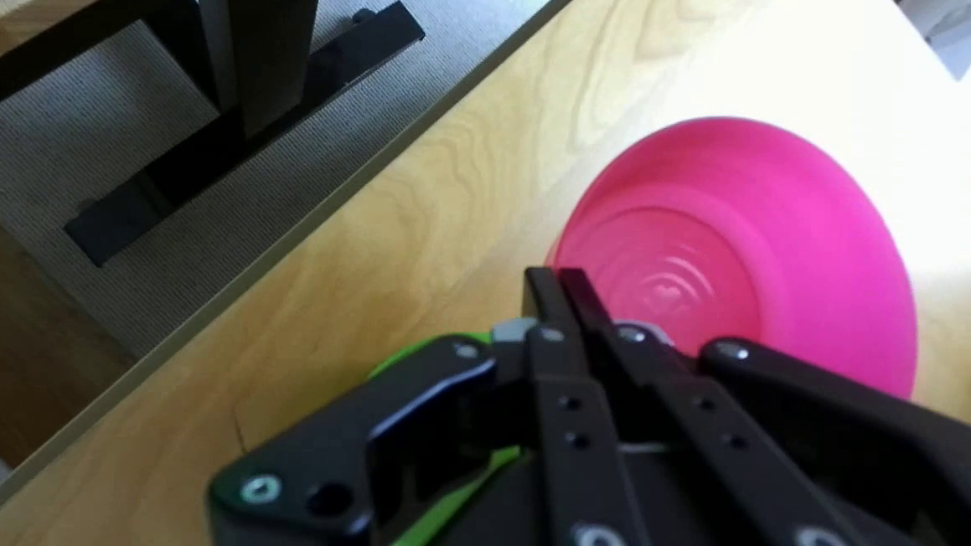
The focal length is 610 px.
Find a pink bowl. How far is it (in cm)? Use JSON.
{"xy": [780, 280], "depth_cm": 20.6}
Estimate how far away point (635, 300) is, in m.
0.213
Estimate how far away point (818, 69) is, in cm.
38.2
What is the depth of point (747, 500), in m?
0.075
